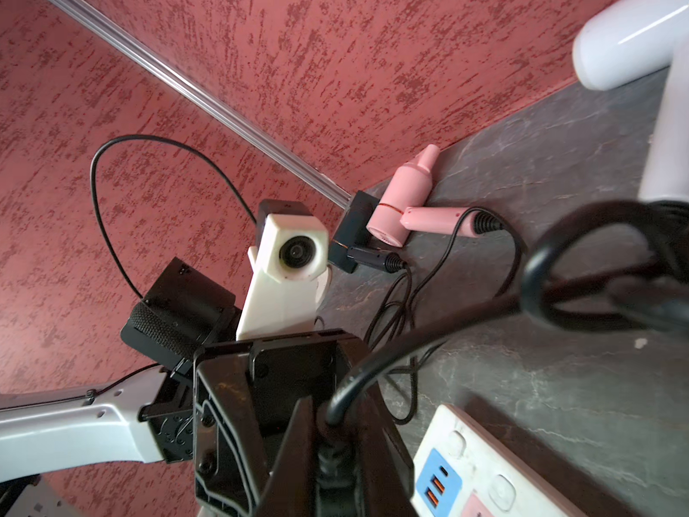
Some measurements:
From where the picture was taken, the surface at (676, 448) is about 0.16 m away.
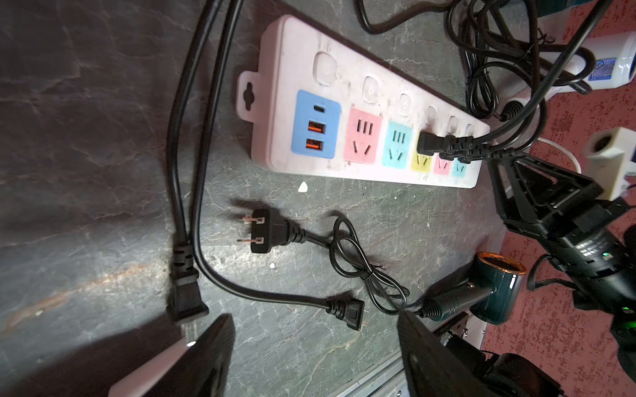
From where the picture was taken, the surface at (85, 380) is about 0.12 m away.
